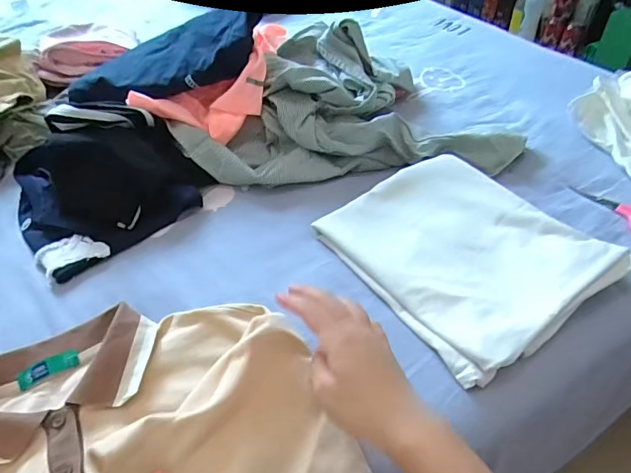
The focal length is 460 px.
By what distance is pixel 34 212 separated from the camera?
577 mm

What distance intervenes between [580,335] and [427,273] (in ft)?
0.497

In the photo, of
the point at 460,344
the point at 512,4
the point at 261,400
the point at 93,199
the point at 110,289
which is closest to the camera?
the point at 261,400

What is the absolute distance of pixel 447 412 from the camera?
1.308ft

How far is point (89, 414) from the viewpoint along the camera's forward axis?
39.7cm

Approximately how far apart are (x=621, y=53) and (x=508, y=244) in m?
1.129

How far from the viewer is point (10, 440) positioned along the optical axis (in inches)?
14.92

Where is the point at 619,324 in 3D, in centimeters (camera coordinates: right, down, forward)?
(29.5, 8.6, 45.3)

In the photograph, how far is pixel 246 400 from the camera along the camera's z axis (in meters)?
0.360

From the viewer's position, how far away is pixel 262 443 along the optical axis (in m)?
0.351

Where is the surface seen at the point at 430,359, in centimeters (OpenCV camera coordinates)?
(10.5, 11.2, 42.3)

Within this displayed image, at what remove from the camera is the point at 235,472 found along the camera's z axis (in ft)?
1.103

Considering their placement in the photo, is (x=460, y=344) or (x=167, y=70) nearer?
(x=460, y=344)

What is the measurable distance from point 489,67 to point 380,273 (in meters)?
0.525

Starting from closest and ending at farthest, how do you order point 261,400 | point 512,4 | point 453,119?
point 261,400 → point 453,119 → point 512,4

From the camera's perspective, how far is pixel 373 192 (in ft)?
1.822

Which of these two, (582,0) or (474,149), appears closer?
(474,149)

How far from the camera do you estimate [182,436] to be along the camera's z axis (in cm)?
33.2

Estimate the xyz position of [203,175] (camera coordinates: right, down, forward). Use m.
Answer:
(-0.147, -0.080, 0.609)

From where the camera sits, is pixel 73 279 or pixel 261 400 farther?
pixel 73 279

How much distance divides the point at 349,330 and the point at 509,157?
390mm

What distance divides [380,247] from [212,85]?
1.163 ft

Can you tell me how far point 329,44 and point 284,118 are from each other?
0.166 metres
